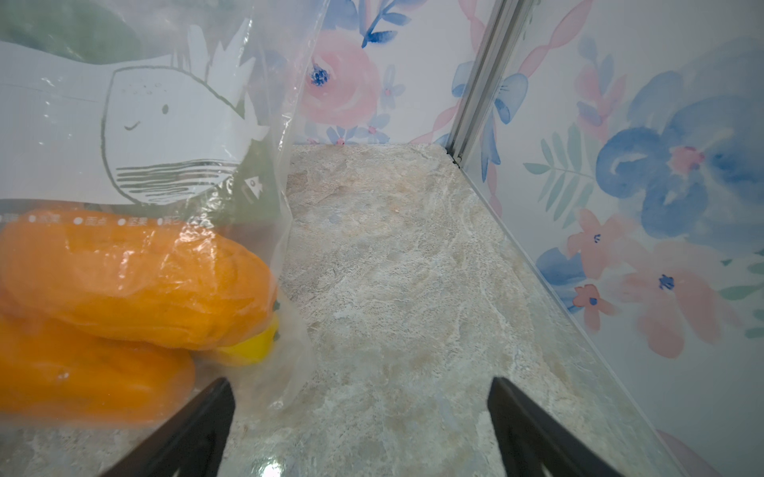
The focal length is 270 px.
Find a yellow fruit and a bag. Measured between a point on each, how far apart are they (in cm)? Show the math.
Yellow fruit: pixel (163, 284), depth ≈ 12.8 cm
Bag: pixel (149, 93), depth ≈ 14.1 cm
Gap across the image ≈ 9.3 cm
Depth gap = 14.1 - 12.8 = 1.3 cm
Distance = √(gap across the image² + depth gap²) = √(9.3² + 1.3²) = 9.4 cm
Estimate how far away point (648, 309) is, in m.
0.250
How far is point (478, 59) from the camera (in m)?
0.415
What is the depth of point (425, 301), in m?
0.273
